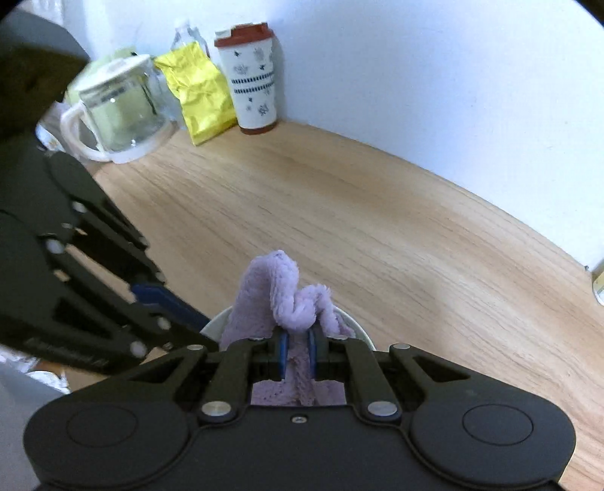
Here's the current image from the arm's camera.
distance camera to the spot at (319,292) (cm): 13
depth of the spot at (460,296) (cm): 24
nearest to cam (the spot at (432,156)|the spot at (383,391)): spot at (383,391)
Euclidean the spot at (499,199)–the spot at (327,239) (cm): 24
